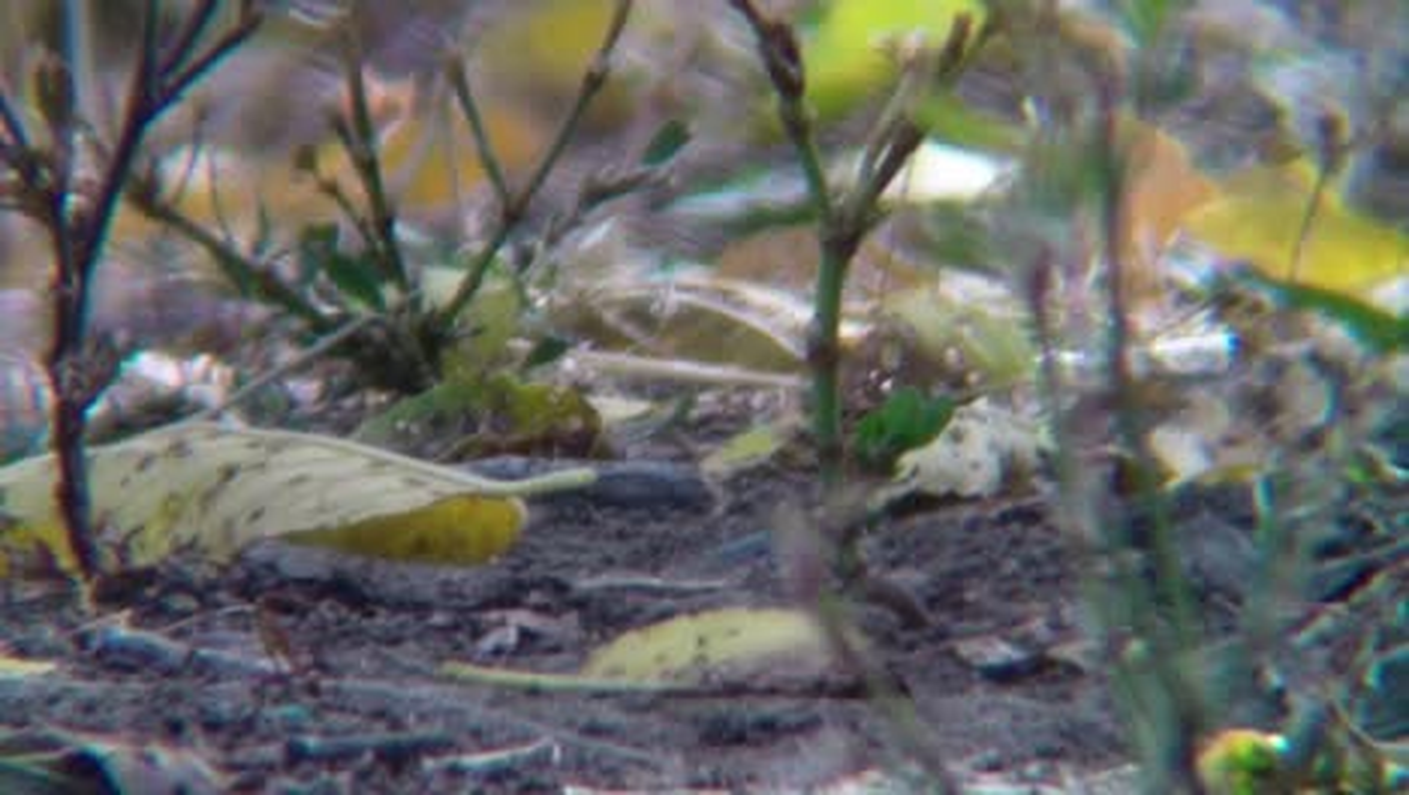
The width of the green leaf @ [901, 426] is 0.8 cm.
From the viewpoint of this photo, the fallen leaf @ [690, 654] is 36.6 cm away.
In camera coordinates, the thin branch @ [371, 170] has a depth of 49.8 cm.
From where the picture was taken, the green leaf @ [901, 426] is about 38.9 cm away.
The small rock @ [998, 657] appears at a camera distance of 37.7 cm.
